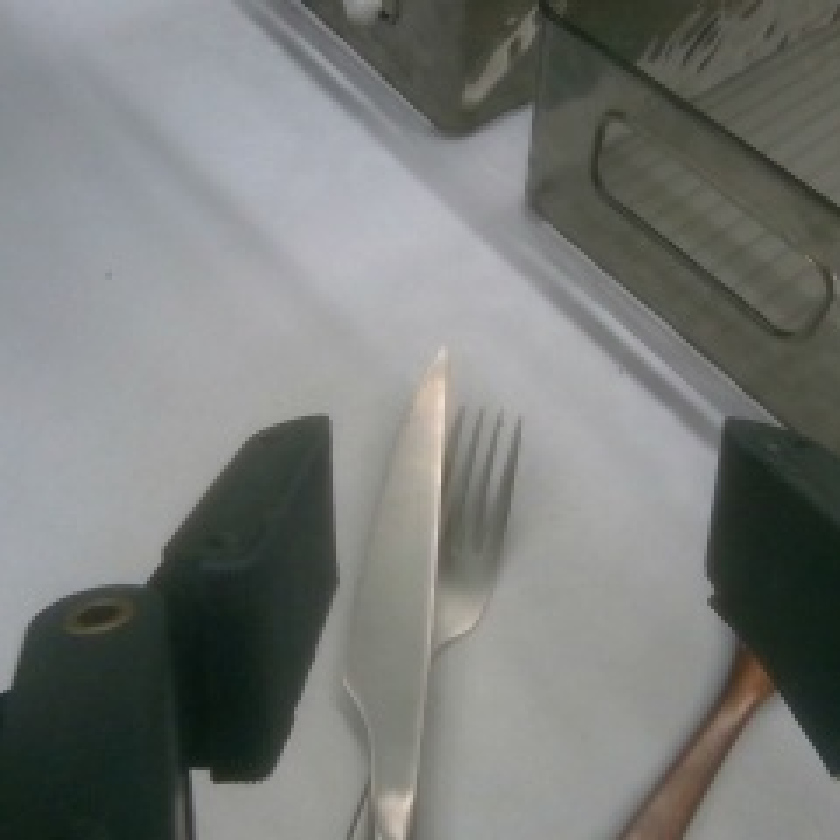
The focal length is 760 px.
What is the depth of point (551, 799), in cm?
18.3
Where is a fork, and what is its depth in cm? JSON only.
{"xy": [477, 491], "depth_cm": 22.2}
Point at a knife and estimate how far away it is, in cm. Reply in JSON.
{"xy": [397, 582], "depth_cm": 19.3}
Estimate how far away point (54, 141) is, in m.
0.302
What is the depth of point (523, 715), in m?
0.192
